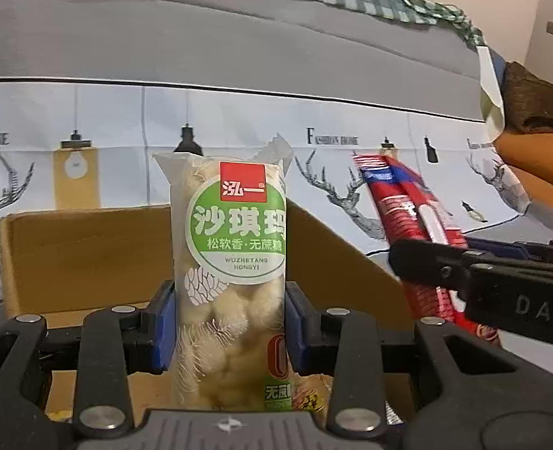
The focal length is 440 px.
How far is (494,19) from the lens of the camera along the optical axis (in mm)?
1406

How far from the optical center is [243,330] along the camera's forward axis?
0.14m

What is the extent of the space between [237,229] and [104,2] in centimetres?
50.3

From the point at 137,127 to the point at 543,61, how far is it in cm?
305.9

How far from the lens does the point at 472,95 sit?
117.1 centimetres

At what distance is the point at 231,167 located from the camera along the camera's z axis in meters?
0.15

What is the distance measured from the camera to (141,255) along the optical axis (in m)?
0.37

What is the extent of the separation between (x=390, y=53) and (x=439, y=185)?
321 mm

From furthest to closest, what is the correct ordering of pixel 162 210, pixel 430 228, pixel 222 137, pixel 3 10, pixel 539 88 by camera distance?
pixel 539 88 → pixel 222 137 → pixel 3 10 → pixel 162 210 → pixel 430 228

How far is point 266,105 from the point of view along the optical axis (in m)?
0.70

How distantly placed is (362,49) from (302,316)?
82.2 centimetres

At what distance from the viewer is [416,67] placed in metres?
0.96

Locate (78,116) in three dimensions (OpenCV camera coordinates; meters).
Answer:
(-0.257, -0.139, 0.511)

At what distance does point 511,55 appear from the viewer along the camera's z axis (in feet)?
5.37

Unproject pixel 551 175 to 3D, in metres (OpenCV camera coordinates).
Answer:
(0.823, -0.125, 1.102)

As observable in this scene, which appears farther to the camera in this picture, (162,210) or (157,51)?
(157,51)

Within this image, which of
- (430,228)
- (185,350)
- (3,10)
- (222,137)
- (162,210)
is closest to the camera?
(185,350)

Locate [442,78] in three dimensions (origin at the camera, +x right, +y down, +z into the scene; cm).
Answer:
(44.3, -37.2, 104.1)

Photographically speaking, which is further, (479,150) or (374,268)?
(479,150)

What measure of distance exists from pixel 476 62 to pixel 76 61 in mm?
1134

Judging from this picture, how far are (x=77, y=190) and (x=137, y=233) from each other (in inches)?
9.02

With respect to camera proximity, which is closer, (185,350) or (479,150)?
(185,350)

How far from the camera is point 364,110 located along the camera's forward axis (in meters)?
0.85
